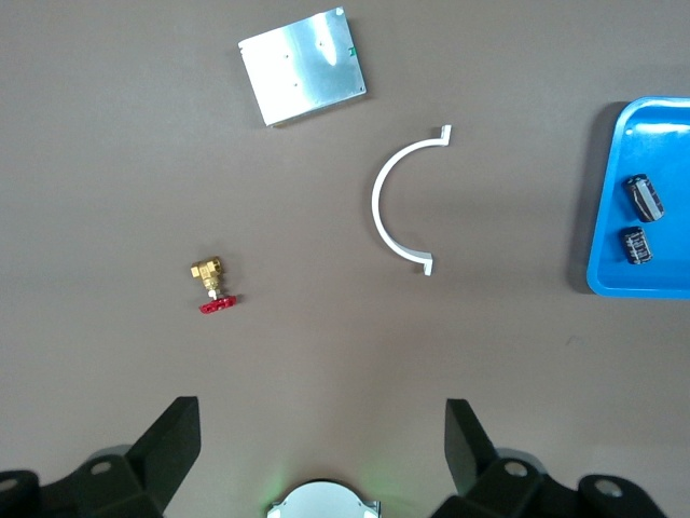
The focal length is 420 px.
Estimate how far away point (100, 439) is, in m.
0.678
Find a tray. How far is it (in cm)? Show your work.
Position in the image: (650, 145)
Endpoints: (638, 99), (638, 297)
Size in pixels = 297 - 99 = 198 px
Real size ≈ 26.3 cm
Distance from the camera = focal length × real size / size in pixels = 420 × 26.3 / 198 = 55.8 cm
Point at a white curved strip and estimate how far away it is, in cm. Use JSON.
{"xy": [415, 256], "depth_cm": 57.3}
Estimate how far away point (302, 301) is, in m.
0.616
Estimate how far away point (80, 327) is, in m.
0.626
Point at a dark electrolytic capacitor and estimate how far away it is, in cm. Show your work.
Position in the image: (643, 194)
Endpoints: (633, 176), (655, 220)
Size in pixels = √((655 - 633)² + (220 - 176)²) = 49 px
Real size ≈ 6.7 cm
Distance from the camera = focal length × real size / size in pixels = 420 × 6.7 / 49 = 57.4 cm
